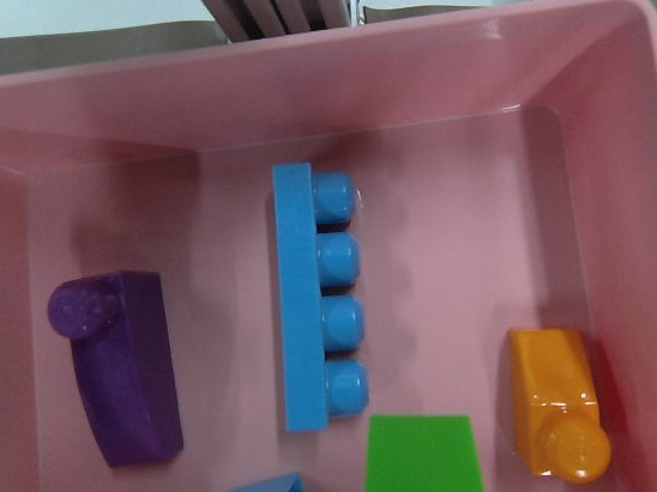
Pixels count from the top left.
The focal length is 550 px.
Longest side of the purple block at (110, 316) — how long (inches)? I'd put the purple block at (110, 316) at 3.7in.
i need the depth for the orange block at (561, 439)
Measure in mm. About 228mm from the camera.
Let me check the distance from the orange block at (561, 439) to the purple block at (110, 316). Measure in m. They're about 0.207m apart.
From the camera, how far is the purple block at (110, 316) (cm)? Estimated at 25.7cm.
